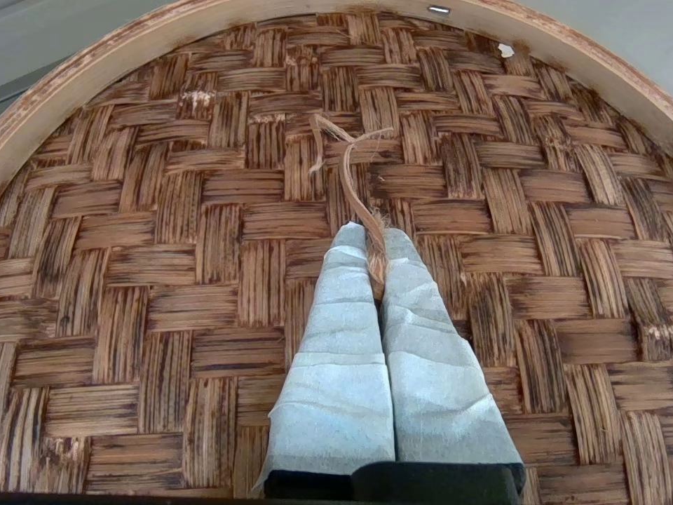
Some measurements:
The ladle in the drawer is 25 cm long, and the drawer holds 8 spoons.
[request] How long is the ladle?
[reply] 25 cm
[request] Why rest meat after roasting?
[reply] Resting lets the juices settle, so less runs out when the meat is cut.
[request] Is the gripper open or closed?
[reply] The gripper is closed, or very nearly so.
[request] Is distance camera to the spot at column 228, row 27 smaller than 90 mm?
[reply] no
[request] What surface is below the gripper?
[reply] It is a brown woven surface with a pale curved rim.
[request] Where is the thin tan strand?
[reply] It is at the tips of the gripper's fingers, over the woven surface.
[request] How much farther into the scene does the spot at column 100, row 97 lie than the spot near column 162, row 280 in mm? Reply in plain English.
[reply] Taking the spot near column 162, row 280 as the reference, the spot at column 100, row 97 is farther away by 28 mm.
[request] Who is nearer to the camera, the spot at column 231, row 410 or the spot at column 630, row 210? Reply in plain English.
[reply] Between the spot at column 630, row 210 and the spot at column 231, row 410, the nearer to the camera turns out to be the spot at column 231, row 410.
